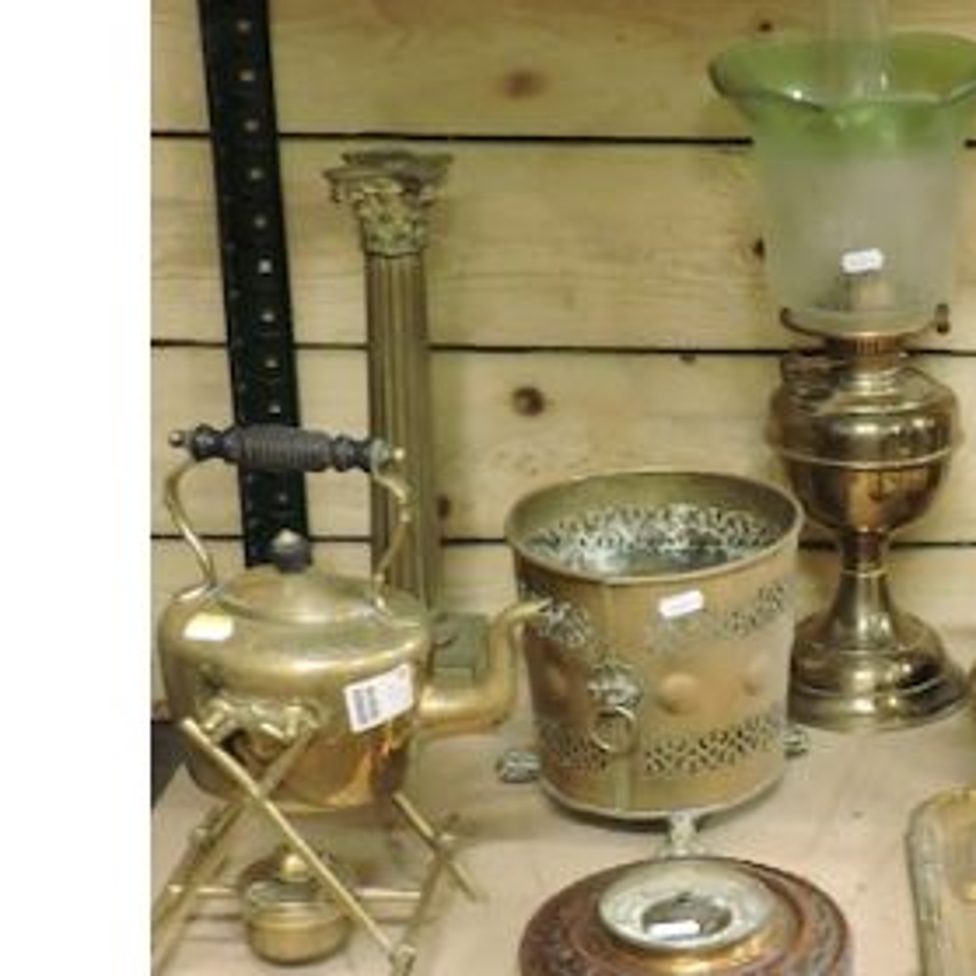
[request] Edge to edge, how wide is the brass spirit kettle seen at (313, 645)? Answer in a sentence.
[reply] The physical width of the brass spirit kettle seen at (313, 645) comes out to 25 centimetres.
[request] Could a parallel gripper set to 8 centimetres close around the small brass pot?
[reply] no
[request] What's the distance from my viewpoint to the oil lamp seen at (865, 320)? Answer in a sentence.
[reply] The oil lamp seen at (865, 320) is at a depth of 219 centimetres.
